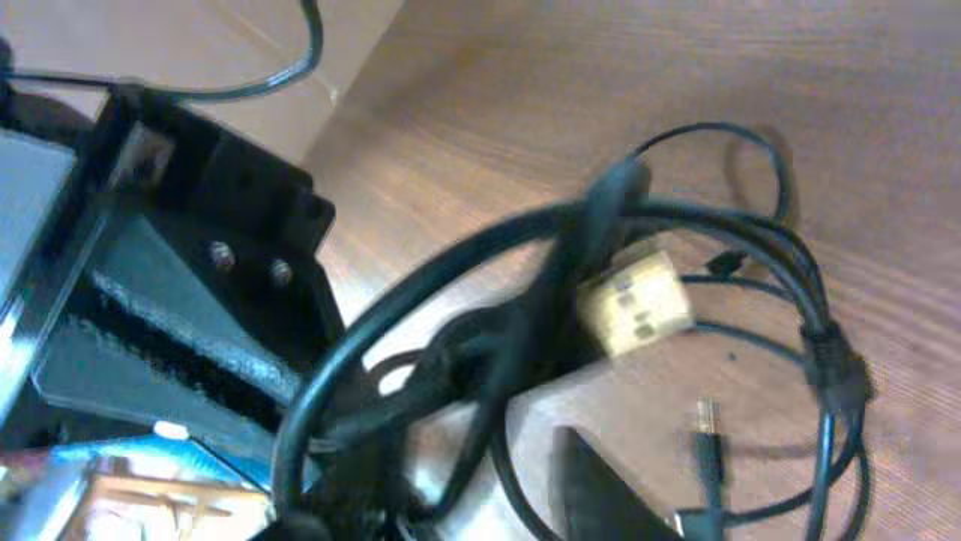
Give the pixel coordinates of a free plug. (703, 418)
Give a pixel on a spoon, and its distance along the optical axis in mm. I don't see a spoon.
